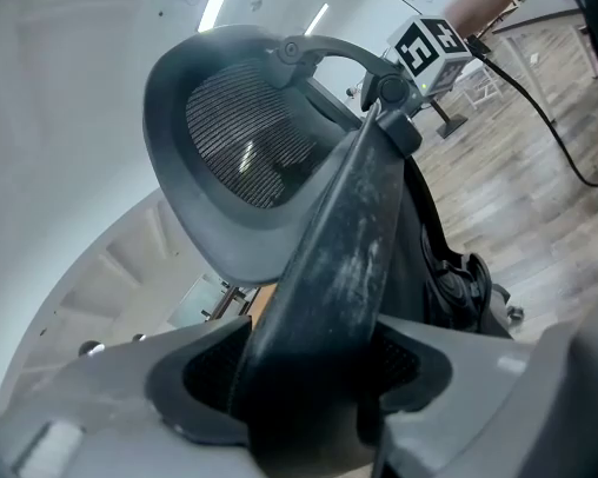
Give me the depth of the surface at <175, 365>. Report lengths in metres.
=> 0.051
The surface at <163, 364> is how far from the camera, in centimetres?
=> 4.9
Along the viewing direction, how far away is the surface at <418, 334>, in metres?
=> 0.068
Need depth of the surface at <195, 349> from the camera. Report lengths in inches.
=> 2.5
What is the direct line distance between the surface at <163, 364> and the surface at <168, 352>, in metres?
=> 0.007
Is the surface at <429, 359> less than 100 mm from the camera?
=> yes
